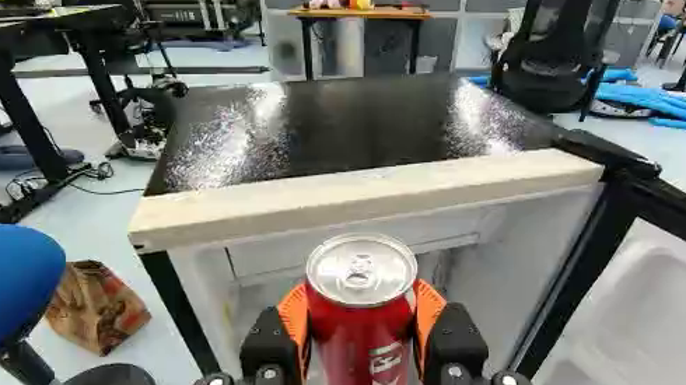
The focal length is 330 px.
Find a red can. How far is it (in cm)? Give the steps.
Pixel: (360, 275)
Edges: (311, 328), (408, 328)
Size in pixels = 408 - 311 = 97 px
Actual size ≈ 4.7 cm
Distance = focal length × actual size / size in pixels = 330 × 4.7 / 97 = 16.0 cm
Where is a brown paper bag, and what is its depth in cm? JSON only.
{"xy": [95, 310], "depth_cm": 93.8}
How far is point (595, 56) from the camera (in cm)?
160.8
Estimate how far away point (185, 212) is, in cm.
26.2
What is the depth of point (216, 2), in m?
4.238
